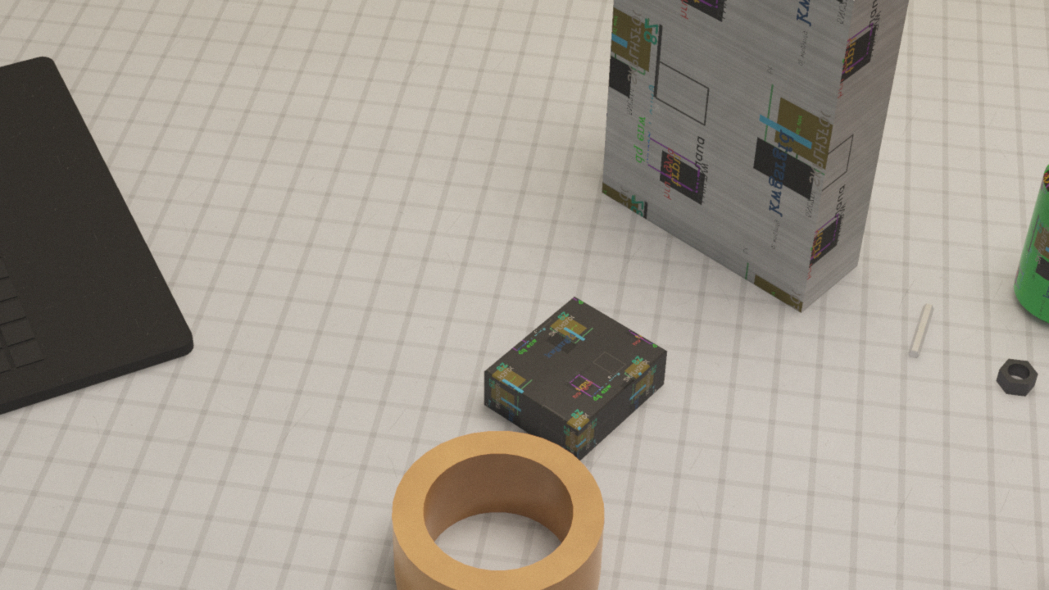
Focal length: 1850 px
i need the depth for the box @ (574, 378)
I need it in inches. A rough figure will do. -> 40 inches
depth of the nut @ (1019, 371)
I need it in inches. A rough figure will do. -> 42 inches
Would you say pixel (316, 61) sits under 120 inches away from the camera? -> yes
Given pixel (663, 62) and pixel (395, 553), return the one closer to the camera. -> pixel (395, 553)
